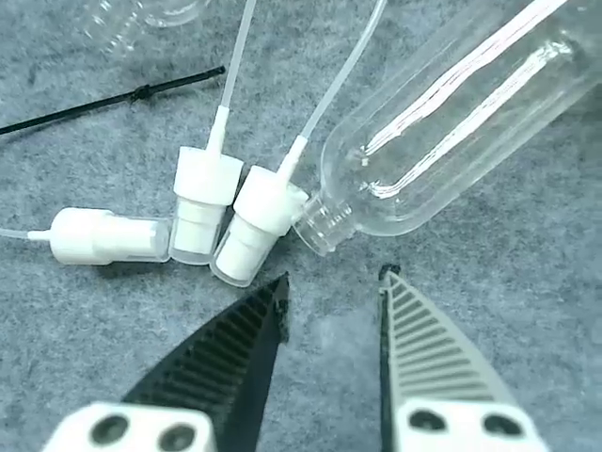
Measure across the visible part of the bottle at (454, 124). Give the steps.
Actual size: about 4.8 cm
Endpoints: (405, 61), (491, 170)
Apparent size = sqrt((491 - 405)^2 + (170 - 61)^2) = 139 px
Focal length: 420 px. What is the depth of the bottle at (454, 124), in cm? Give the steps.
Distance = focal length * actual size / apparent size = 420 * 4.8 / 139 = 14.5 cm
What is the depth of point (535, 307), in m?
0.150
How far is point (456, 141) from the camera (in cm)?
14.8
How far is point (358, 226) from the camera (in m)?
0.155
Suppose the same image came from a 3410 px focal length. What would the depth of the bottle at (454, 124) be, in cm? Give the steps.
Distance = focal length * actual size / apparent size = 3410 * 4.8 / 139 = 117.8 cm
